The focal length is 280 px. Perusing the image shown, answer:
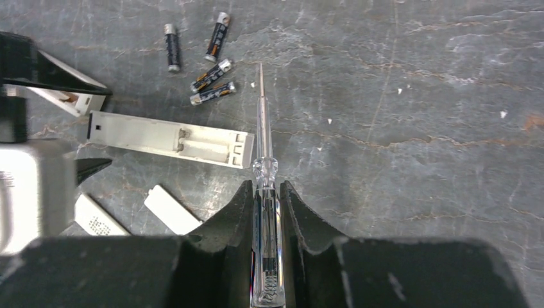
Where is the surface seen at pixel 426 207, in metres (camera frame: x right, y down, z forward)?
(0.119, 0.040, 0.210)

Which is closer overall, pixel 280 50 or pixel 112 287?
pixel 112 287

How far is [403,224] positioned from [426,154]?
56mm

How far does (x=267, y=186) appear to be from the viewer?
13.6 centimetres

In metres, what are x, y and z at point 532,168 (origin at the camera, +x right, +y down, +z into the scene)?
(0.186, 0.010, 0.195)

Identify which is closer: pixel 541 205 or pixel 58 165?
pixel 58 165

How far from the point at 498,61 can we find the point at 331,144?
0.132 metres

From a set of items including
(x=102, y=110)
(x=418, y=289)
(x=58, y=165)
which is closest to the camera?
(x=418, y=289)

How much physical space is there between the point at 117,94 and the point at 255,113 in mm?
142

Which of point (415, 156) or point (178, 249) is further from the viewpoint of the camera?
point (415, 156)

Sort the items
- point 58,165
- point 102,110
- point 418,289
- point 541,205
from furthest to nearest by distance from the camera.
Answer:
point 102,110 → point 541,205 → point 58,165 → point 418,289

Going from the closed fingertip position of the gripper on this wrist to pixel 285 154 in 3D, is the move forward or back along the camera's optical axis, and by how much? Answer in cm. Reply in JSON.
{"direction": "forward", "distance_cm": 8.4}

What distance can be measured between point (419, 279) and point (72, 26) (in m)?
0.360

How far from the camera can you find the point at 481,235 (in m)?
0.203

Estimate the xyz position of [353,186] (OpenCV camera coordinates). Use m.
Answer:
(0.067, 0.025, 0.222)

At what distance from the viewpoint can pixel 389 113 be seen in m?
0.215

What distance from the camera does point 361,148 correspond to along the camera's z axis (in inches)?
8.66

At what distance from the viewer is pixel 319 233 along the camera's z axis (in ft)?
0.258

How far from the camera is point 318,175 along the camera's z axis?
228 millimetres

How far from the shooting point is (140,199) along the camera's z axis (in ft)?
0.868

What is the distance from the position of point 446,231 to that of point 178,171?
0.227 m

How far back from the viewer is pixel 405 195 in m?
0.214

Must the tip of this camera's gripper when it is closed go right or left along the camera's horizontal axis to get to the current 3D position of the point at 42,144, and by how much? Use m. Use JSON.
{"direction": "left", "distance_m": 0.084}

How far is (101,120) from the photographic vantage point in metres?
0.244

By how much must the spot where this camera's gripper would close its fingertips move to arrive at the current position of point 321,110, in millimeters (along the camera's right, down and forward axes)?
(43, -53, 77)

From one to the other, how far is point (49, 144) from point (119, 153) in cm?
17.4

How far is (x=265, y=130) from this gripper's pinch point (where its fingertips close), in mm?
30
